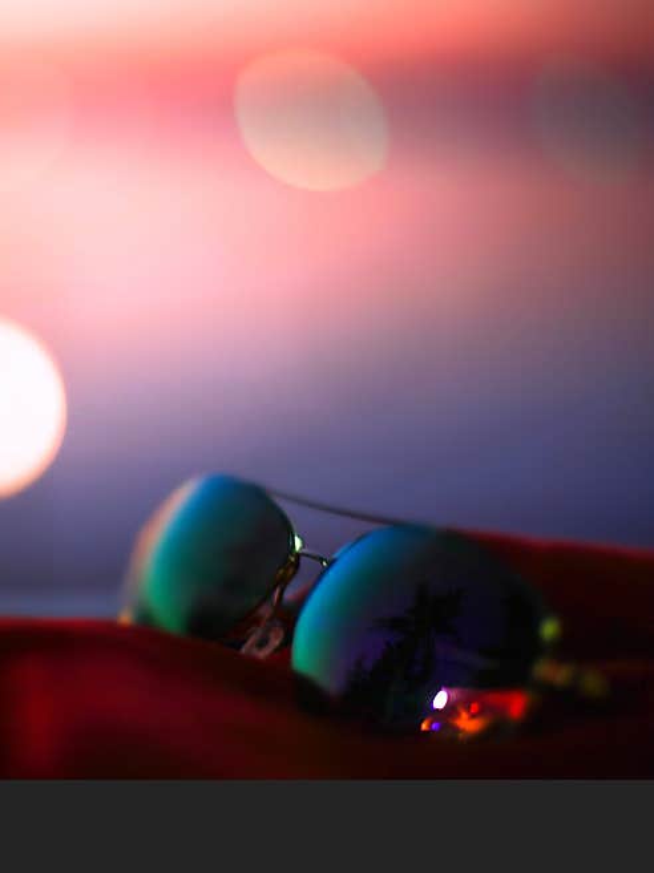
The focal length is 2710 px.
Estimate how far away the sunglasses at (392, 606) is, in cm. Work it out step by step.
Edges: (129, 561), (605, 683)
Actual size ≈ 11.3 cm
Apparent size = √((605 - 129)² + (683 - 561)²) = 491 px
Depth = focal length × actual size / apparent size = 2710 × 11.3 / 491 = 62.4 cm
